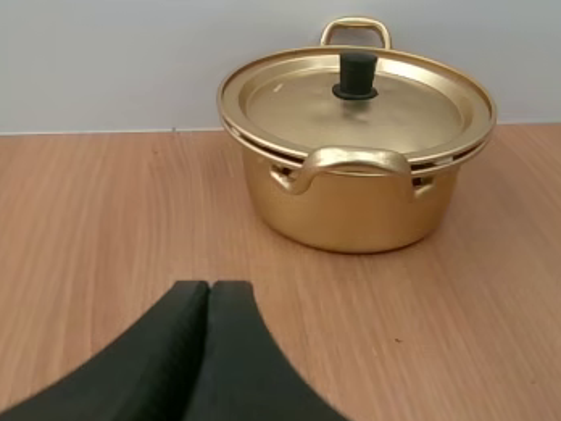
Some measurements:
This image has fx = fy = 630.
- Point (286, 386) is how far from point (47, 366)?
[A] 600 millimeters
[B] 931 millimeters
[C] 387 millimeters
[D] 249 millimeters
- [D] 249 millimeters
- Compare point (47, 366) with point (447, 225): which one is closer to the camera?
[A] point (47, 366)
[B] point (447, 225)
- [A] point (47, 366)
- Looking at this photo, is point (319, 276) or point (286, 386) farther from where the picture was taken?
[A] point (286, 386)
[B] point (319, 276)
- [B] point (319, 276)
- What's the z-distance of point (153, 99) from the camera?
[A] 835 millimeters
[B] 485 millimeters
- [B] 485 millimeters
- Give me the depth of point (331, 115).
[A] 70 millimeters
[B] 121 millimeters
[C] 361 millimeters
[D] 208 millimeters
- [C] 361 millimeters
- How far is point (447, 225) from point (331, 115)?
[A] 38 millimeters
[B] 182 millimeters
[C] 108 millimeters
[D] 64 millimeters
- [C] 108 millimeters
- What's the range from the camera to point (170, 91)?
[A] 1010 millimeters
[B] 482 millimeters
- [B] 482 millimeters
- What's the 3D distance point (170, 91) to point (319, 276)?
[A] 889 millimeters
[B] 210 millimeters
[C] 339 millimeters
[D] 549 millimeters
- [B] 210 millimeters
